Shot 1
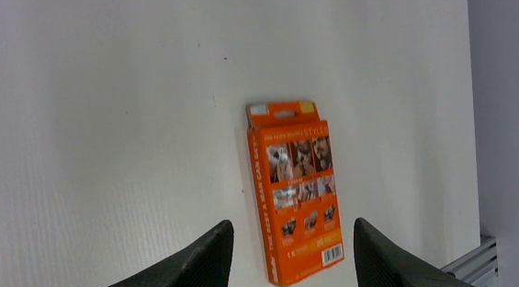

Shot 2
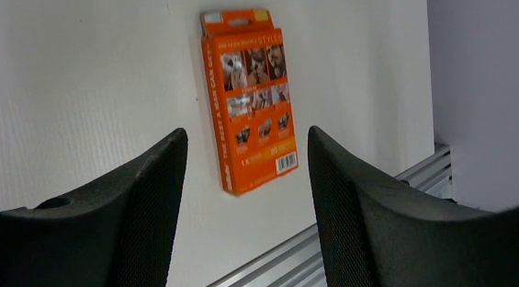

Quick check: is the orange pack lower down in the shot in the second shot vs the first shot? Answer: no
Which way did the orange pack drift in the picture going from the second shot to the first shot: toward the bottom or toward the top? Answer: toward the bottom
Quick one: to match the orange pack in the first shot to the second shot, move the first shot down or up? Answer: up
